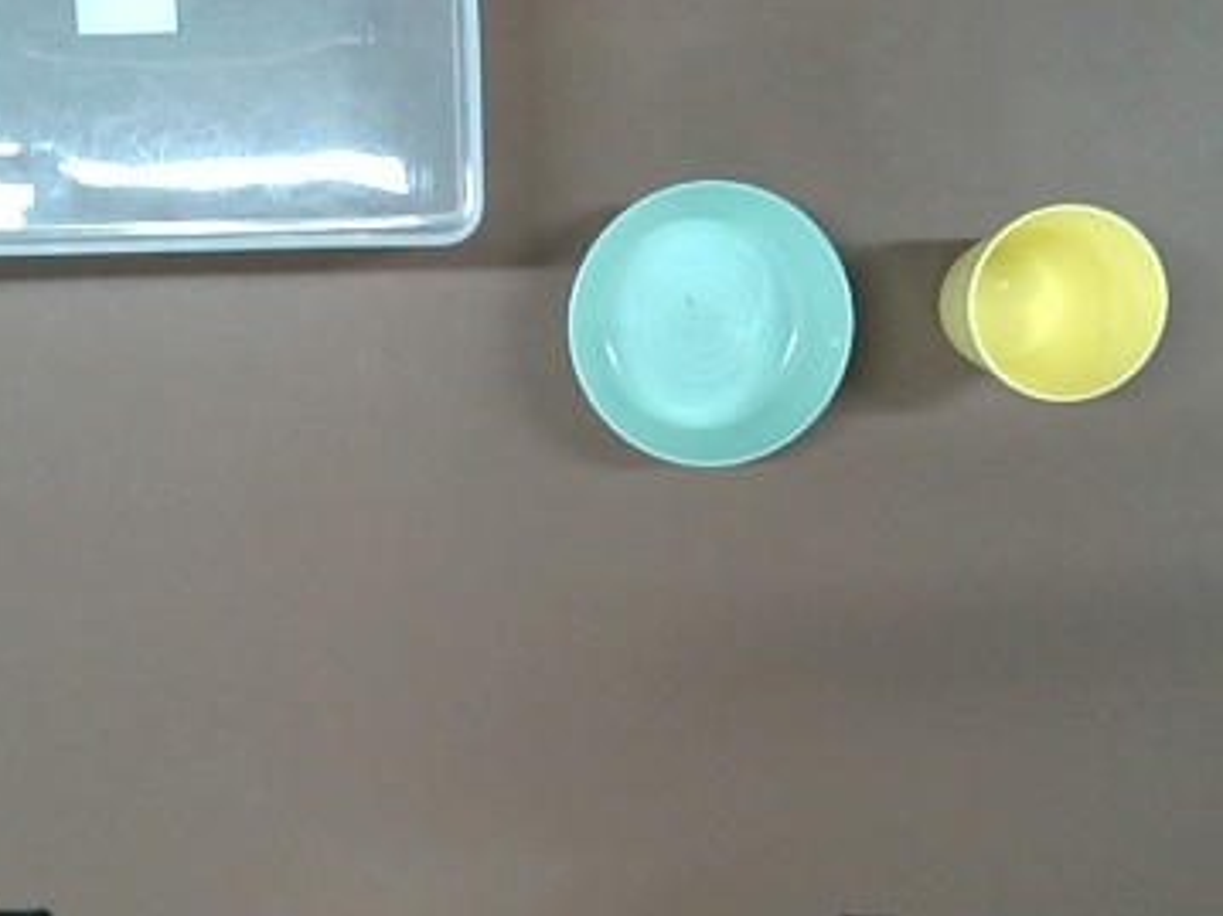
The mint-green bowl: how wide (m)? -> 0.122 m
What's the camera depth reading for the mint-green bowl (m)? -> 0.596 m
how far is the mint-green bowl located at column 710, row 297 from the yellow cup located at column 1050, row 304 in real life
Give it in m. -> 0.147 m
